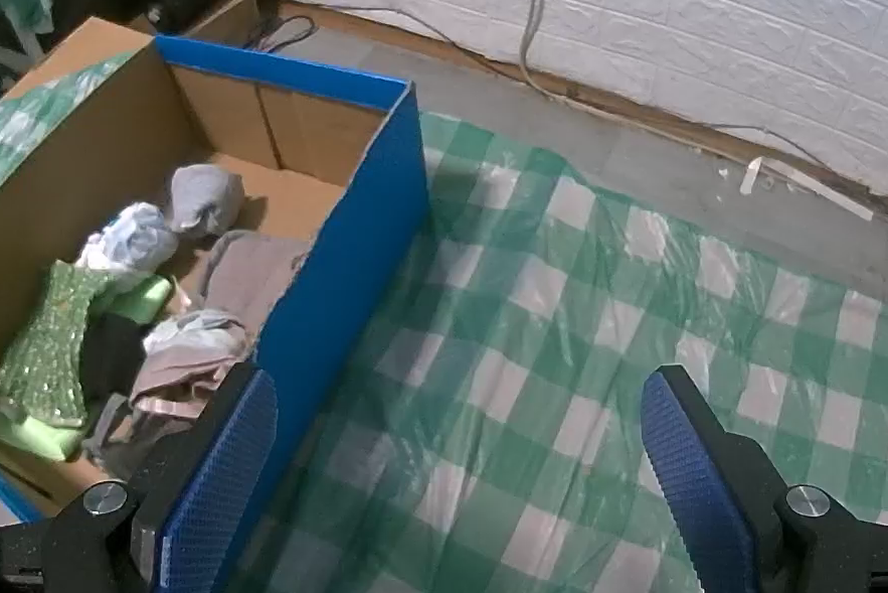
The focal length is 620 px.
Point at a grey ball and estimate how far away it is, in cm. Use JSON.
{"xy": [205, 200], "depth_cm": 39.4}
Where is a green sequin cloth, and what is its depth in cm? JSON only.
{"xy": [49, 351], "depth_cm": 32.7}
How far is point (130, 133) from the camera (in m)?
0.419
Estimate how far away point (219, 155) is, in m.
0.483
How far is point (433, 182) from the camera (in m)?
0.441
